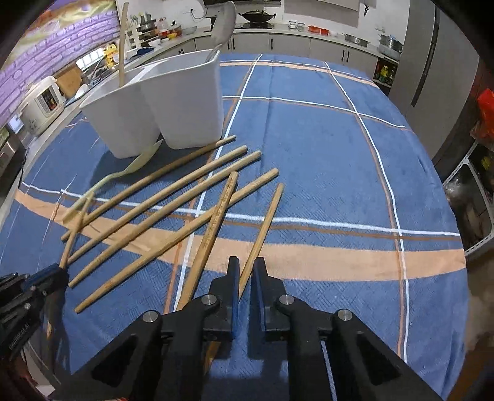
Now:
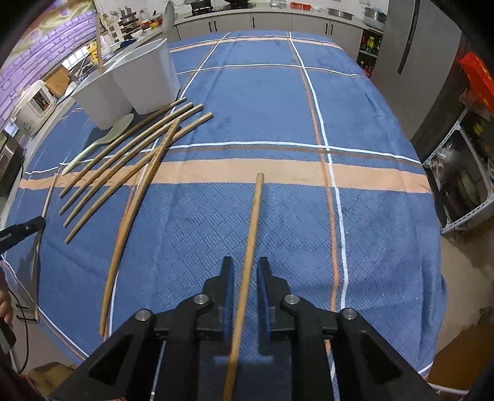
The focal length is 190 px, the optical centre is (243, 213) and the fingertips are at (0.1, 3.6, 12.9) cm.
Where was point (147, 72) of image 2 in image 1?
[192, 92]
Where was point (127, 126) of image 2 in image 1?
[149, 159]
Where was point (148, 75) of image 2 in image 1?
[193, 98]
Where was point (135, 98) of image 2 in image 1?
[168, 126]
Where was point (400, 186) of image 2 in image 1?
[448, 266]
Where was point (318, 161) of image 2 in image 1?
[393, 249]
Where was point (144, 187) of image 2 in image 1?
[198, 274]
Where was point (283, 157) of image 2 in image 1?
[365, 247]
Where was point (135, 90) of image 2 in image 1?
[170, 114]
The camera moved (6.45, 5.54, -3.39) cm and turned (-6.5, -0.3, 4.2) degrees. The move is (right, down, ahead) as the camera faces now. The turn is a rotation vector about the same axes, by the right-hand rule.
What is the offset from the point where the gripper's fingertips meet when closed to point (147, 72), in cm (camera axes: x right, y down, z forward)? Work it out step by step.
In image 1: (192, 92)
Lens distortion: too large to triangulate
Depth ≈ 15.5 cm
Right of the camera ≈ -11.3 cm
Down from the camera ≈ -16.7 cm
From the fingertips = (right, down, depth) - fingertips = (-11.3, -16.7, 15.5) - (0.1, 3.6, 12.9) = (-11.4, -20.3, 2.6) cm
Would closing now pinch that exact spot? no
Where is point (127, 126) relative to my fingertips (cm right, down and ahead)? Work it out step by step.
In image 1: (149, 159)
Lens distortion: too large to triangulate
Depth ≈ 20.2 cm
Right of the camera ≈ -15.9 cm
Down from the camera ≈ -11.9 cm
From the fingertips = (right, down, depth) - fingertips = (-15.9, -11.9, 20.2) - (0.1, 3.6, 12.9) = (-16.0, -15.5, 7.3) cm
Would closing now pinch that exact spot? no
